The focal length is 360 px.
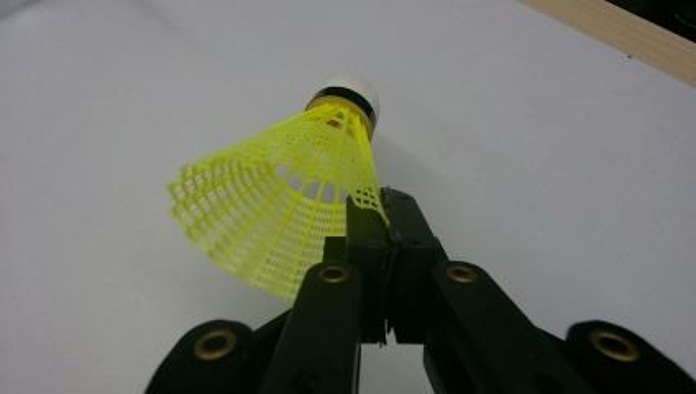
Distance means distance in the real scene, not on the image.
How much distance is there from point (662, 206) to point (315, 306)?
20.9 centimetres

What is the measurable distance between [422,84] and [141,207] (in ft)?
0.544

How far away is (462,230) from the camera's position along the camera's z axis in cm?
17.1

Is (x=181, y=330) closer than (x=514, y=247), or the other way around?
(x=181, y=330)

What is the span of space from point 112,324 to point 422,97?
18.9 cm

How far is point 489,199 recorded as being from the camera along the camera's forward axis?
0.589 ft

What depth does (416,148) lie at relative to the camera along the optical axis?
19.2 cm

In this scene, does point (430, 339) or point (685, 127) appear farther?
point (685, 127)

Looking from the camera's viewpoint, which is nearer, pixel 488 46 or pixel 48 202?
pixel 48 202

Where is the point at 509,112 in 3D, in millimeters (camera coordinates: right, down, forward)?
(95, -49, 207)

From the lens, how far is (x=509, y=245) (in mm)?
168

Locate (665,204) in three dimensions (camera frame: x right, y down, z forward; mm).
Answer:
(165, 4, 184)

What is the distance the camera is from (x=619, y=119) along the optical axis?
0.687 ft

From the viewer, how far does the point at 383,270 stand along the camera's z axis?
7.6cm

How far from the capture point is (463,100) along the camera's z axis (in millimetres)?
209

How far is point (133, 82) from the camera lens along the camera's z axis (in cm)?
20.2

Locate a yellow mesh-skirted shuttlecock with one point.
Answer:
(279, 204)

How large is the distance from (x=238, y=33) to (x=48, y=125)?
11.7 cm
